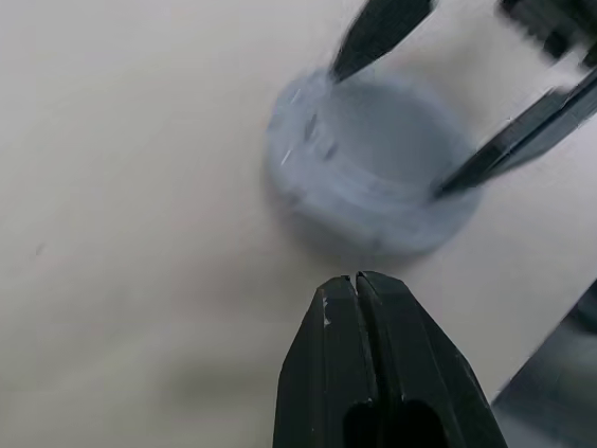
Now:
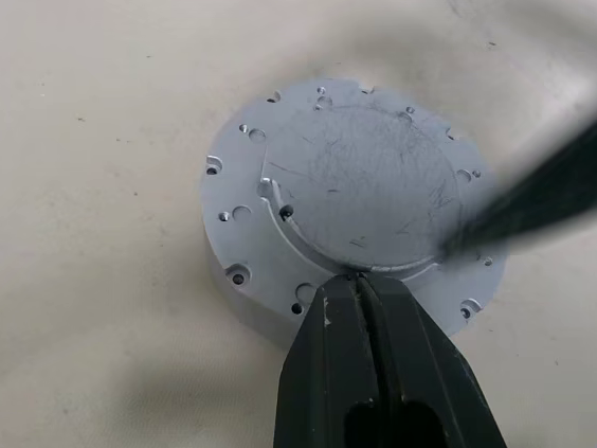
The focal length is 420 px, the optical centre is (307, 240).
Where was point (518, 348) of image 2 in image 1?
[481, 282]
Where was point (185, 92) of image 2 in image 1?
[228, 75]
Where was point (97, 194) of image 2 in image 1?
[163, 146]
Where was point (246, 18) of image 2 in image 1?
[276, 20]
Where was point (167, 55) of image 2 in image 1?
[215, 46]
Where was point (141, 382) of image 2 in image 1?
[196, 279]
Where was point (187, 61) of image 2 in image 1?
[230, 52]
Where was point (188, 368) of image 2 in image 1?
[230, 272]
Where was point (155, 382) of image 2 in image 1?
[206, 280]
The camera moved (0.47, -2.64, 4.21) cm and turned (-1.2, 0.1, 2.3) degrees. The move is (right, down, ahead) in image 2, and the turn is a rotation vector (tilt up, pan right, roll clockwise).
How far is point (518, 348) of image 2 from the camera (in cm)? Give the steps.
Same point in image 1: (481, 282)
Lens distortion: small
Corrected for the turn = (481, 282) rotated by (1.2, -0.1, -2.3) degrees = (481, 266)
Parallax in y = 266 - 348 = -82 px
Pixels from centre = 266 - 240 = 26 px
Depth = (focal length * move down - pixels from centre * move ahead) / parallax = (420 * (-2.64) - 26 * 4.21) / (-82) = (-1108.8 - 109.46) / (-82) = -1218.26 / (-82) = 14.9 cm
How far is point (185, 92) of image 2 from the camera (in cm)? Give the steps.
Same point in image 1: (228, 75)
Lens distortion: small
Corrected for the turn = (228, 75) rotated by (1.2, -0.1, -2.3) degrees = (220, 68)
Parallax in x = 220 - 185 = 35 px
Pixels from centre = 220 - 307 = -87 px
Depth = (focal length * move right - pixels from centre * move ahead) / parallax = (420 * 0.47 - (-87) * 4.21) / 35 = (197.4 - (-366.27)) / 35 = 563.67 / 35 = 16.1 cm
